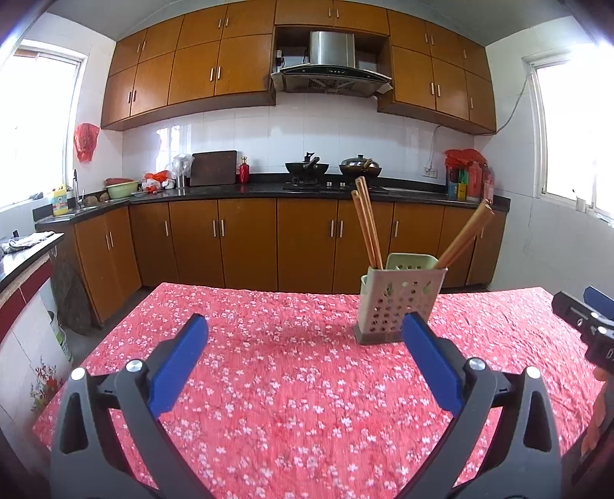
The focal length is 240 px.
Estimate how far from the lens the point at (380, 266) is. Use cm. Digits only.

32

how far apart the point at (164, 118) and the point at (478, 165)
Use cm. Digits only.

288

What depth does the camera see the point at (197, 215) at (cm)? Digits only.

144

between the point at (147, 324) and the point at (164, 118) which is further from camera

point at (164, 118)

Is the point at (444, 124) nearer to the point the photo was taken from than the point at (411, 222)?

no

